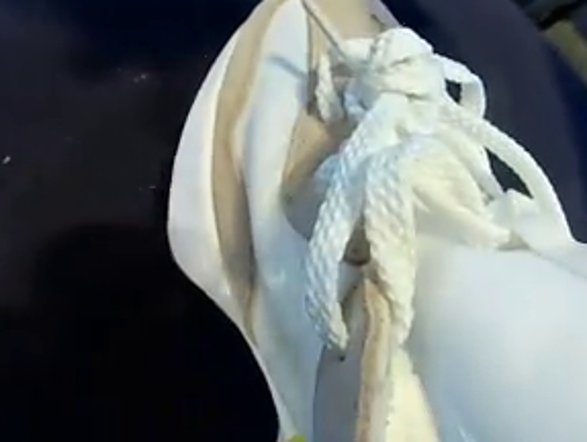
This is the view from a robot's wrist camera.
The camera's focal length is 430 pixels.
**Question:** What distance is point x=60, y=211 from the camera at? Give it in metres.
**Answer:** 0.195 m

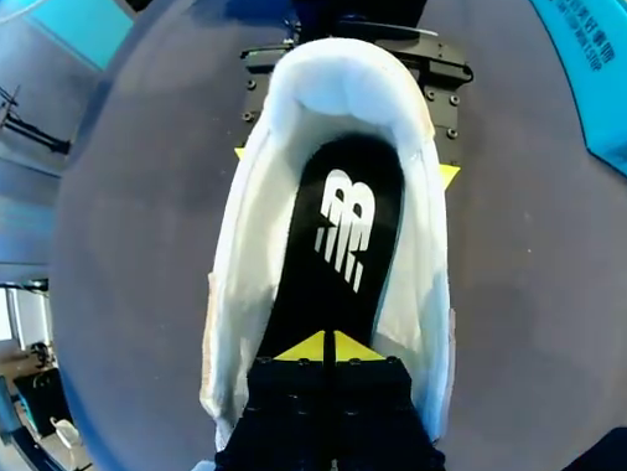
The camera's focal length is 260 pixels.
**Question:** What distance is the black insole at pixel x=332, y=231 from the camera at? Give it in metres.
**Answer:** 0.132 m

